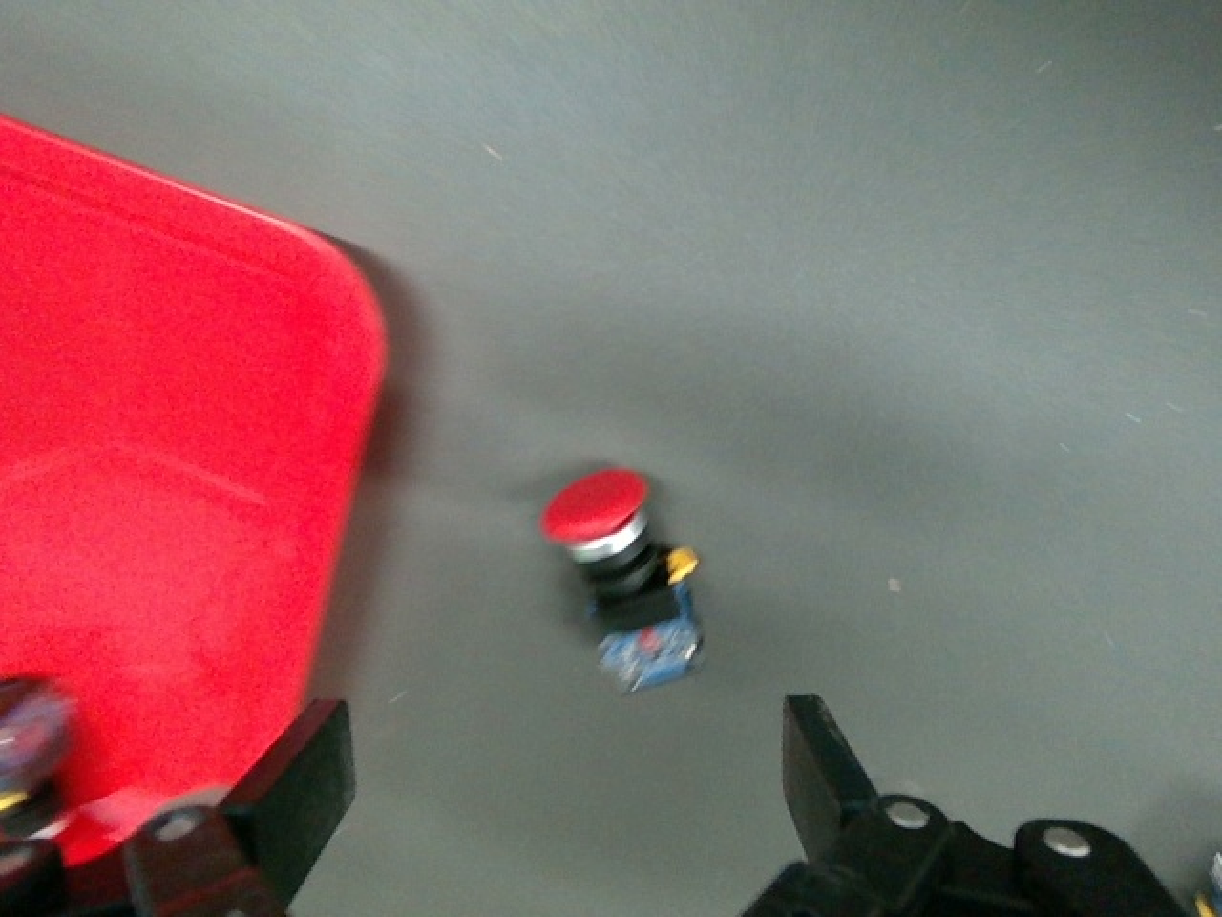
which way does the red-capped button move in the image to get to the red tray at (193, 348), up or down? -> up
In the picture, is the red-capped button further left or further right than the red tray at (193, 348)? -> right
